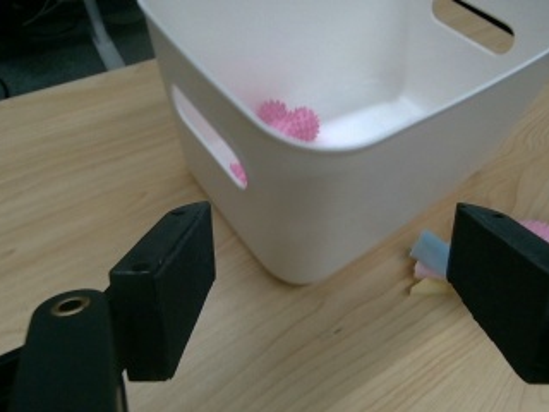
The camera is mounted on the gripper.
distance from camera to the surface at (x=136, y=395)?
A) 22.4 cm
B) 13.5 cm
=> A
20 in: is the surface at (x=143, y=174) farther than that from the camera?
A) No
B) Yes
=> A
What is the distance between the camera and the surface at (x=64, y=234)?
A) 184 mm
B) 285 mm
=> B
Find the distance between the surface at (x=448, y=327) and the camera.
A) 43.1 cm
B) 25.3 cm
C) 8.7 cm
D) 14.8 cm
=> B
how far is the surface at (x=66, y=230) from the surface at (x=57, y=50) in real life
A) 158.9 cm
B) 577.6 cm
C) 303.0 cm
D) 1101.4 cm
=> A
